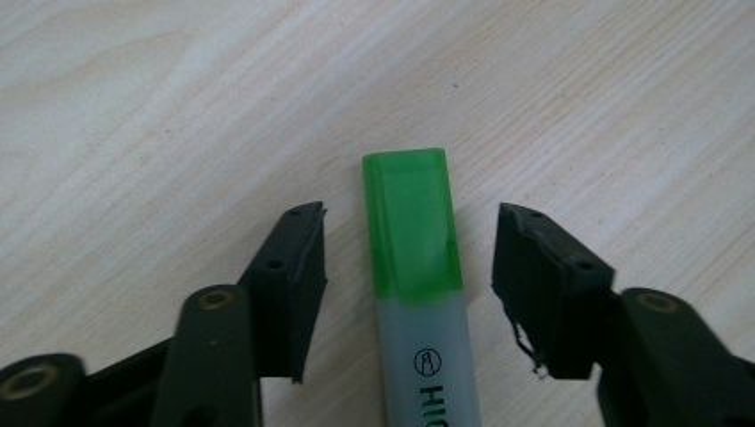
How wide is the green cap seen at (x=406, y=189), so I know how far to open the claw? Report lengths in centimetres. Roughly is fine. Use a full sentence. To grasp the green cap seen at (x=406, y=189), the gripper must open about 2 centimetres.
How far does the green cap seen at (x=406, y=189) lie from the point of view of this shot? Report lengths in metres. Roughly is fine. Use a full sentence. The green cap seen at (x=406, y=189) lies at roughly 0.10 metres from the camera.
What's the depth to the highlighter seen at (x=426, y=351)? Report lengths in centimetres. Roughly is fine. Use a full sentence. From the viewpoint of this photo, the highlighter seen at (x=426, y=351) is 10 centimetres away.
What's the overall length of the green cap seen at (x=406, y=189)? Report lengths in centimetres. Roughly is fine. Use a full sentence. Taking its longest dimension, the green cap seen at (x=406, y=189) measures about 4 centimetres.
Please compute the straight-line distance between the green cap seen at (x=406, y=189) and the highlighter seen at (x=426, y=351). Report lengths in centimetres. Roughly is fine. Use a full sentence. The estimated distance from the highlighter seen at (x=426, y=351) to the green cap seen at (x=406, y=189) is 4 centimetres.
